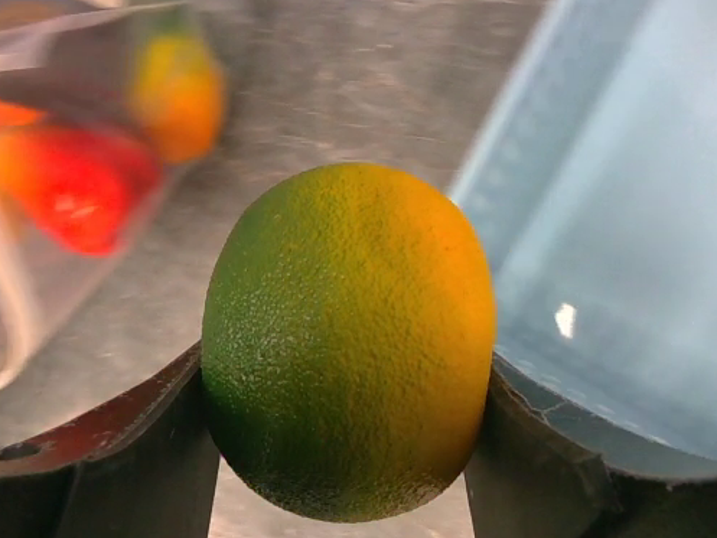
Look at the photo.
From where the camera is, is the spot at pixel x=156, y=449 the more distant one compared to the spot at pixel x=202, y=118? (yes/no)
no
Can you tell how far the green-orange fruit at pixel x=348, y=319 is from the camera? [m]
0.096 m
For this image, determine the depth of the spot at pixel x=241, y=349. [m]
0.101 m
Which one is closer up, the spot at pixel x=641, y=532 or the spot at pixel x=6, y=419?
the spot at pixel x=641, y=532
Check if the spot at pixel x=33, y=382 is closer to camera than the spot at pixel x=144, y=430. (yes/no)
no
